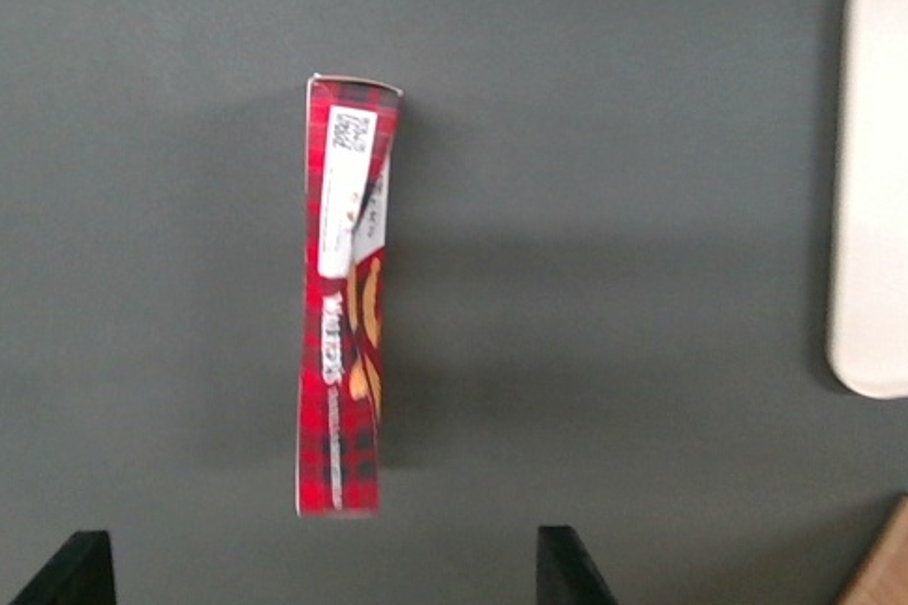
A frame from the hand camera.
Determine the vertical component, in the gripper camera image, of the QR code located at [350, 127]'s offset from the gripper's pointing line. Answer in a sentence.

The QR code located at [350, 127] is 10.1 cm up.

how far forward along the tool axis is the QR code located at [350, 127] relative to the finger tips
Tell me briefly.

16.9 cm in the pointing direction.

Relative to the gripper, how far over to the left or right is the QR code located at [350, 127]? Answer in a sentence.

That's 0.3 cm right.

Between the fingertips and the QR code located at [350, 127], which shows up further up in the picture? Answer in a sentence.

In the picture, the QR code located at [350, 127] appears further up.

